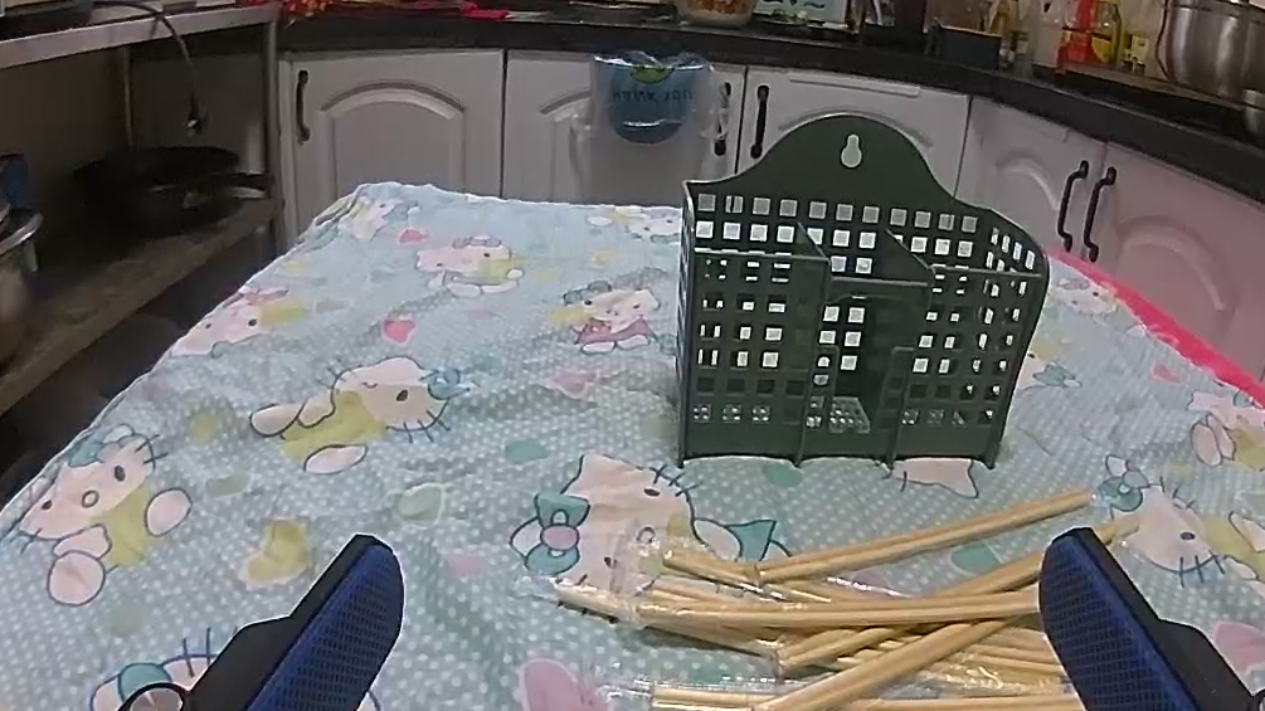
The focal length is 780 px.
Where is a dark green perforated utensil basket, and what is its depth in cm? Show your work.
Location: (860, 311)
Edge pixels: (859, 457), (867, 119)
Size in pixels = √((867 - 859)² + (457 - 119)²) = 338 px
Actual size ≈ 17.6 cm
Distance from the camera = focal length × actual size / size in pixels = 780 × 17.6 / 338 = 40.6 cm
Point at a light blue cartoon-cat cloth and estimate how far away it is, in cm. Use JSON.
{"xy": [455, 379], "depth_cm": 42.2}
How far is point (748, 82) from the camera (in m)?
1.267
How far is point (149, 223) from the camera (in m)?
0.973
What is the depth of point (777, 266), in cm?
34.4
